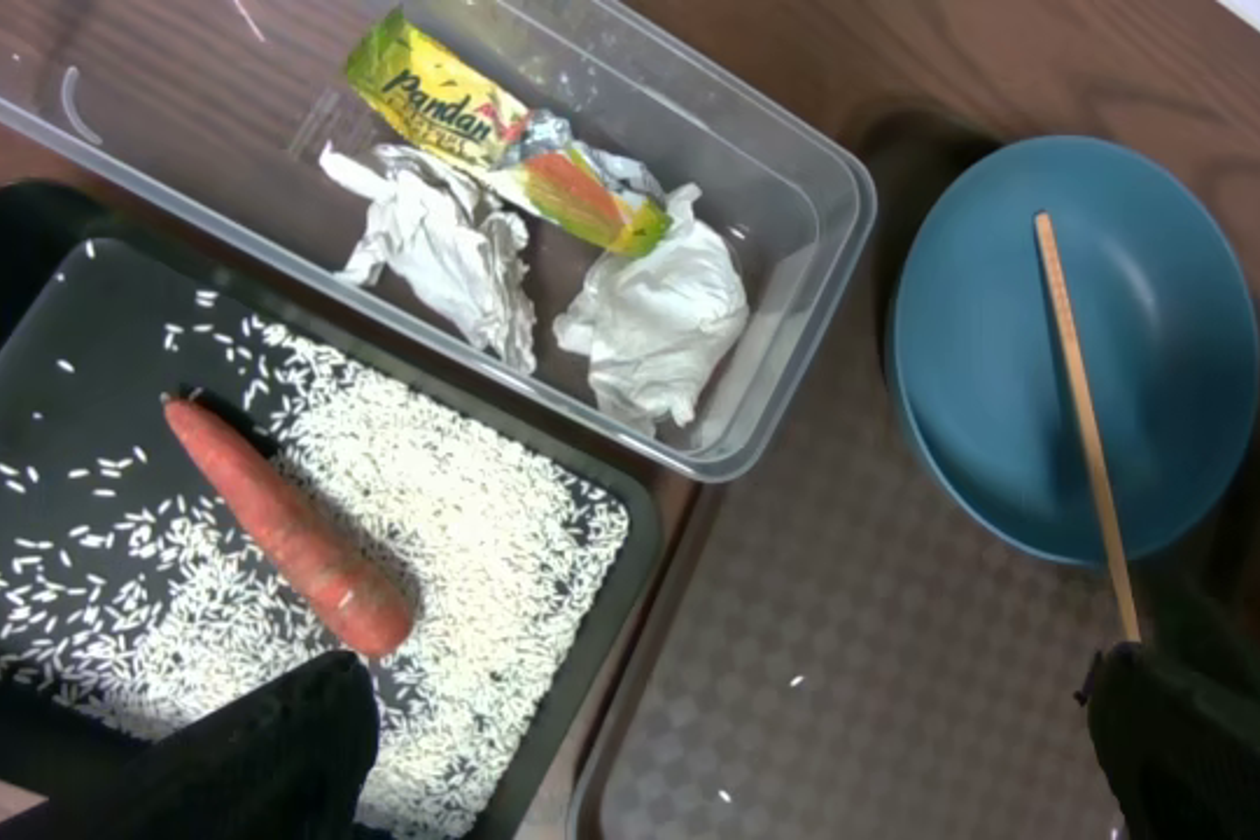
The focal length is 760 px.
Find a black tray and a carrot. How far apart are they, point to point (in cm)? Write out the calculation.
Black tray: at (45, 747), depth ≈ 27.6 cm
Carrot: at (360, 605), depth ≈ 29.3 cm
Gap across the image ≈ 11.9 cm
Depth gap = 29.3 − 27.6 = 1.7 cm
Total distance = √(gap across the image² + depth gap²) = √(11.9² + 1.7²) = 12.0 cm
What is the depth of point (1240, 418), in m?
0.378
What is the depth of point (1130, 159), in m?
0.366
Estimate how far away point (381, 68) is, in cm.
29.5
